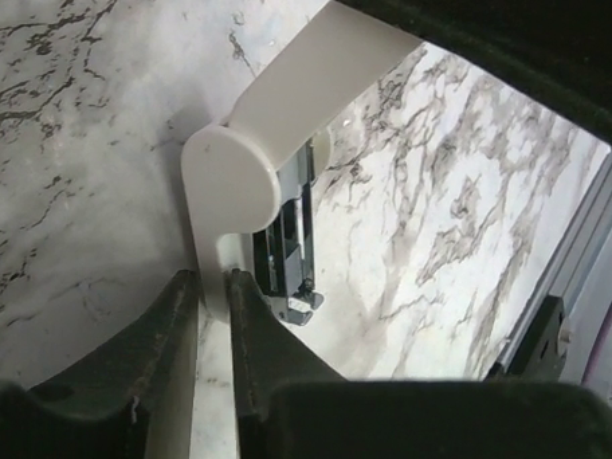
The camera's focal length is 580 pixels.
The distance from the camera to pixel (357, 150) is 21.1 cm.
Pixel (408, 183) has a depth from the camera of 24.6 cm.
In this image, the depth of pixel (592, 267) is roughly 52.4 cm.
The z-distance from the camera to pixel (533, 212) is 38.6 cm.
As far as I can tell, pixel (255, 150) is 12.0 cm from the camera.
